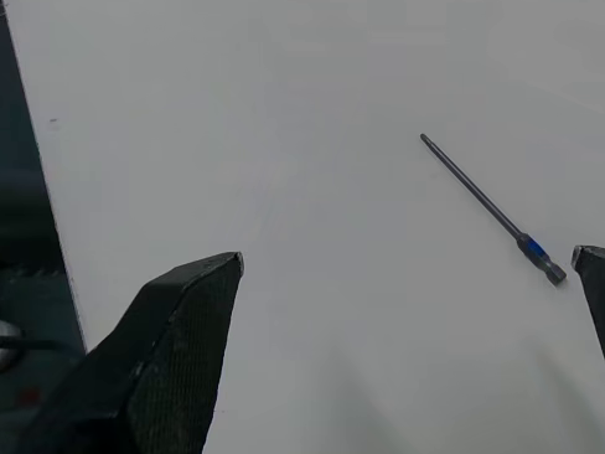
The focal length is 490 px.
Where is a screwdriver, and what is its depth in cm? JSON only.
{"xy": [536, 254], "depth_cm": 19.8}
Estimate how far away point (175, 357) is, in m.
0.07
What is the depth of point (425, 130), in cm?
23.9
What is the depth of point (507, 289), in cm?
19.3
